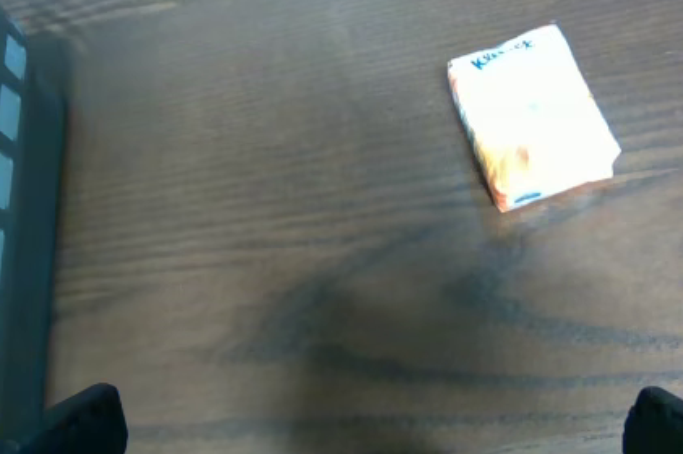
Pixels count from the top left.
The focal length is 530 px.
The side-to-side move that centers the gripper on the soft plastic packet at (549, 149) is 7.6 centimeters to the right.
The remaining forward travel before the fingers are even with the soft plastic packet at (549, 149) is 14.6 centimeters.
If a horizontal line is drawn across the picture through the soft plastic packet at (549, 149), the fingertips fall below it.
